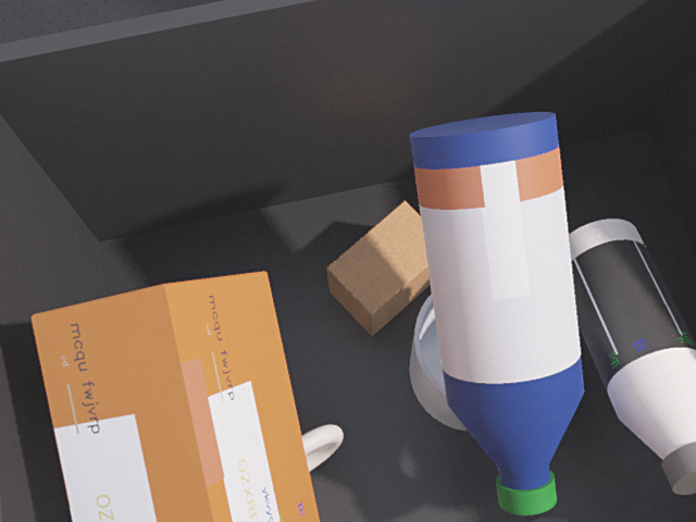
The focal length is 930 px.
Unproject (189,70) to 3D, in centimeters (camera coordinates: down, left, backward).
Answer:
(-9.3, 7.8, -45.6)

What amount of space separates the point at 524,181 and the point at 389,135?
16.4 centimetres

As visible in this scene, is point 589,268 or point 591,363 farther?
point 591,363

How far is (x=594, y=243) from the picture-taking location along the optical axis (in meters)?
0.498

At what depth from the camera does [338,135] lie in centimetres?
55.2

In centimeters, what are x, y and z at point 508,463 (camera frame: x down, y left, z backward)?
(10.1, -8.0, -46.5)

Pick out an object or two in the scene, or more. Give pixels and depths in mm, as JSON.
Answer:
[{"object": "bottle", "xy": [502, 291], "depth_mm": 426}, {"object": "box", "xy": [382, 270], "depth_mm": 557}]

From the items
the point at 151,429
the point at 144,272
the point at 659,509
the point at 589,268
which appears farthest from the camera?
the point at 144,272

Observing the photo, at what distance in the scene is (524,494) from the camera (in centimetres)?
47.0

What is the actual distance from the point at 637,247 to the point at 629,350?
0.216 ft

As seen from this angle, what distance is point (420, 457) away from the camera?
22.36 inches

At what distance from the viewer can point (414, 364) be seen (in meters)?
0.536

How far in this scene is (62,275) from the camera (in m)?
0.510

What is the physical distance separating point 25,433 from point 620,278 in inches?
11.72

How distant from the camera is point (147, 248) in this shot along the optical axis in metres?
0.619

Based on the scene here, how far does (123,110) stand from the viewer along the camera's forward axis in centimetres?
47.7

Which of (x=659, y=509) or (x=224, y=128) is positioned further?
(x=659, y=509)
